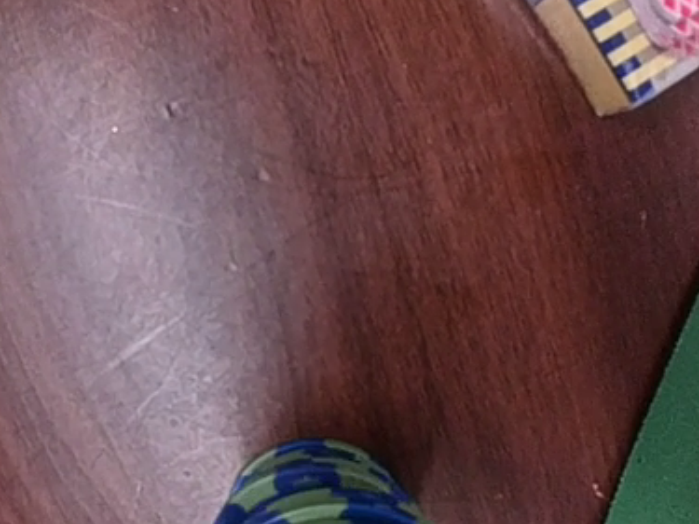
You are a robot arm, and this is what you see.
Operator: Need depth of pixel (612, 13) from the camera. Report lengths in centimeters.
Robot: 10.3 centimeters
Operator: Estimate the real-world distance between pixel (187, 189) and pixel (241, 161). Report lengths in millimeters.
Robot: 13 millimeters
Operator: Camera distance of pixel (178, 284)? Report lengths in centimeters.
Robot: 12.8 centimeters
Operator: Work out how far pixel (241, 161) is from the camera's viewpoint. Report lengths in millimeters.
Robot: 125 millimeters
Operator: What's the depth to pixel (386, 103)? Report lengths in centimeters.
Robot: 12.4 centimeters
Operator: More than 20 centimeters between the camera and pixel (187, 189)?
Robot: no
